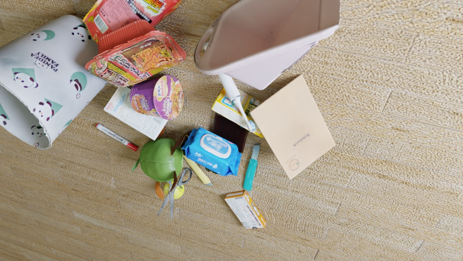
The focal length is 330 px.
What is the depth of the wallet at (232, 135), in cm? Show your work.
Edge pixels: (213, 123), (245, 142)
True size across the view ≈ 10.0 cm
Size in pixels = √((245 − 213)² + (142 − 123)²) = 37 px
Distance = focal length × true size ÷ size in pixels = 330 × 10.0 ÷ 37 = 89.2 cm
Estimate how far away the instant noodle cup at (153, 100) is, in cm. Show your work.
Edge pixels: (129, 97), (183, 97)
True size across the view ≈ 13.5 cm
Size in pixels = 183 − 129 = 54 px
Distance = focal length × true size ÷ size in pixels = 330 × 13.5 ÷ 54 = 82.5 cm
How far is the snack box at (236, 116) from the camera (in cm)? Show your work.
Edge pixels: (211, 108), (263, 137)
True size across the view ≈ 14.1 cm
Size in pixels = √((263 − 211)² + (137 − 108)²) = 60 px
Distance = focal length × true size ÷ size in pixels = 330 × 14.1 ÷ 60 = 77.5 cm
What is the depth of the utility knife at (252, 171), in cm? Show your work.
Edge pixels: (257, 144), (246, 191)
True size across the view ≈ 13.6 cm
Size in pixels = √((257 − 246)² + (191 − 144)²) = 48 px
Distance = focal length × true size ÷ size in pixels = 330 × 13.6 ÷ 48 = 93.5 cm
